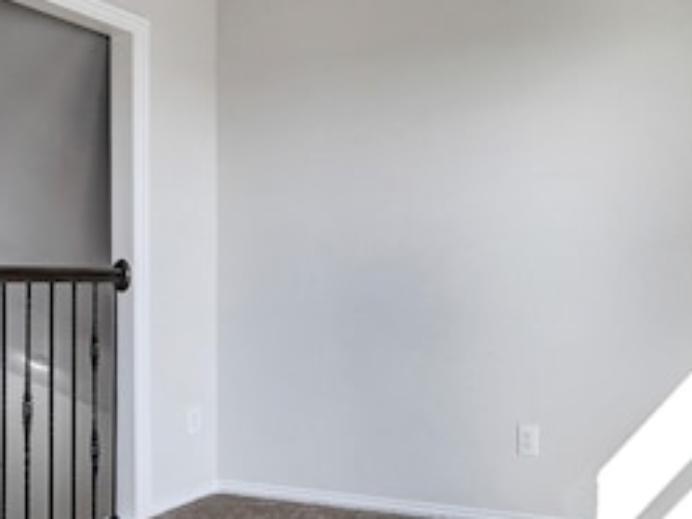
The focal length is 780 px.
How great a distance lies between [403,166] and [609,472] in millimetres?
1418

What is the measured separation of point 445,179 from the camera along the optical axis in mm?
3042

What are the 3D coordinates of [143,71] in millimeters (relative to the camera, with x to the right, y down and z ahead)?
(-763, -737, 3244)

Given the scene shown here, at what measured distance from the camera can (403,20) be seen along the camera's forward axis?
3.16m

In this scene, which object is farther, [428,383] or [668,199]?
[428,383]

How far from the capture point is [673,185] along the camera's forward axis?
259cm

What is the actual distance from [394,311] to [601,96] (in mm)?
1149

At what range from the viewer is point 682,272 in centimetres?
257

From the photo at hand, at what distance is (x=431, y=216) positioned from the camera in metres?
3.07

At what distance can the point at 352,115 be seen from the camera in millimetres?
3252

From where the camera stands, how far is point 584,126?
276 cm

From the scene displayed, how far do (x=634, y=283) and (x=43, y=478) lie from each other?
12.8ft

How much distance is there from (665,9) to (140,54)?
1999 mm

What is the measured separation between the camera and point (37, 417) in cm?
514

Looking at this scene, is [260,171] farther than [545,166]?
Yes

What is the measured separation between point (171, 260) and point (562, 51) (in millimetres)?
1771

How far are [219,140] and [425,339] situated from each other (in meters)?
1.30

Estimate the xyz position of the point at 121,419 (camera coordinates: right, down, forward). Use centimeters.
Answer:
(-85, 63, 322)

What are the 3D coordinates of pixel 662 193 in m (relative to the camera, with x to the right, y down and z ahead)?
(1.12, -0.23, 2.61)

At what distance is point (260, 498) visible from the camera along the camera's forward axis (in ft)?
11.2
